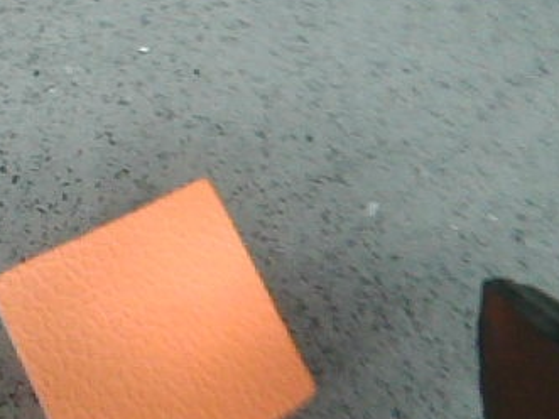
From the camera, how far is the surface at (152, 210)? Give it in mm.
205 mm
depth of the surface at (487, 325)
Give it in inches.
4.5 in
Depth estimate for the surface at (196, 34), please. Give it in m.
0.293 m
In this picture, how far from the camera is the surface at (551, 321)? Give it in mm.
101 mm
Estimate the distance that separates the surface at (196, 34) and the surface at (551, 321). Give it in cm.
21.6 cm
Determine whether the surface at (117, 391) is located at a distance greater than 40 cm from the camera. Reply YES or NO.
NO
